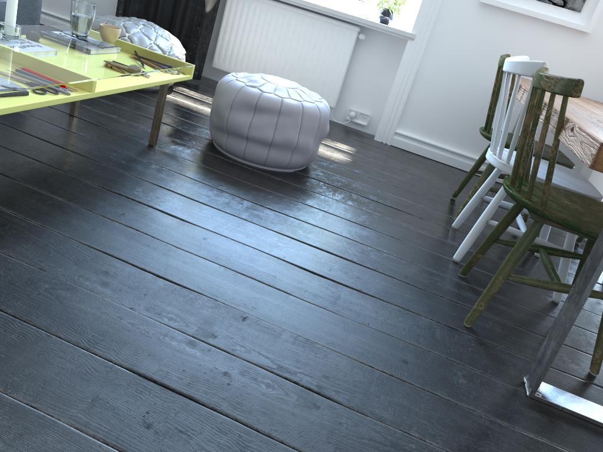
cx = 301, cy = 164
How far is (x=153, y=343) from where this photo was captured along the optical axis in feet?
3.92

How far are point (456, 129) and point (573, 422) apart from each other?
2393 millimetres

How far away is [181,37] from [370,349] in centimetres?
296

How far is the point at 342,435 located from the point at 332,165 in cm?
185

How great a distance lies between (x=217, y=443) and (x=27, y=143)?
1496 millimetres

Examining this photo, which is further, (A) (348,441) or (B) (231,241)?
(B) (231,241)

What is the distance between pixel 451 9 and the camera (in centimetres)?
337

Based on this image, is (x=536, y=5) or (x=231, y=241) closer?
(x=231, y=241)

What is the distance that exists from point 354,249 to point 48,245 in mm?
1040

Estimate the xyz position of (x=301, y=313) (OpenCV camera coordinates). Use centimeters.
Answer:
(0, 43, 148)

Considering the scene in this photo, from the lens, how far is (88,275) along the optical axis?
4.47 feet

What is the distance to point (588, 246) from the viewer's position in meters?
1.81

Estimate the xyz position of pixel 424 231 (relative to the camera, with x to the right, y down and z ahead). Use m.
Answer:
(0.55, 0.30, 2.32)

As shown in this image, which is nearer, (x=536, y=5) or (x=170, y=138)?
(x=170, y=138)

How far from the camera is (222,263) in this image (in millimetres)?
1606

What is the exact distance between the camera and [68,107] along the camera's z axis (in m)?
2.51

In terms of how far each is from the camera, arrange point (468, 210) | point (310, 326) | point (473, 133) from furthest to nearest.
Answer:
point (473, 133) > point (468, 210) > point (310, 326)

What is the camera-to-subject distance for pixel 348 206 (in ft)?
7.70

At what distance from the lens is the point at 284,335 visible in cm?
136

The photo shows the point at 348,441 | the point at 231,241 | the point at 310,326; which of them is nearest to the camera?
the point at 348,441

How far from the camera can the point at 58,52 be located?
8.57 meters

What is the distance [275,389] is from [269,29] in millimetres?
2971

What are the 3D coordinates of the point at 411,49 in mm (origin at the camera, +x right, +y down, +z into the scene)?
(735, -767, 3472)
